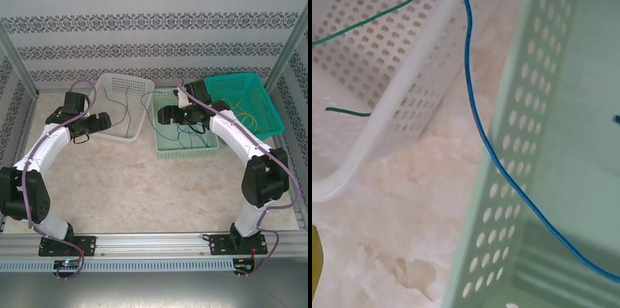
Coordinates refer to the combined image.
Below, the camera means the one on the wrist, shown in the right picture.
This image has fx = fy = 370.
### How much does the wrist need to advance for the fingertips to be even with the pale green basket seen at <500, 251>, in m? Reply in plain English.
In the pointing direction, the distance still to close between the jaws and the pale green basket seen at <500, 251> is 0.112 m.

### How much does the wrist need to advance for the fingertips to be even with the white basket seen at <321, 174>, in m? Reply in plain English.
In the pointing direction, the distance still to close between the jaws and the white basket seen at <321, 174> is 0.120 m.

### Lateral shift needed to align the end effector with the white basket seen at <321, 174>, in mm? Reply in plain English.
To be in line with the white basket seen at <321, 174>, the fingertips should slide 100 mm to the left.

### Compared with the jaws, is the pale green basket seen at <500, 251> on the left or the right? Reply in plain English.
From the hand's current position, the pale green basket seen at <500, 251> is to the right.

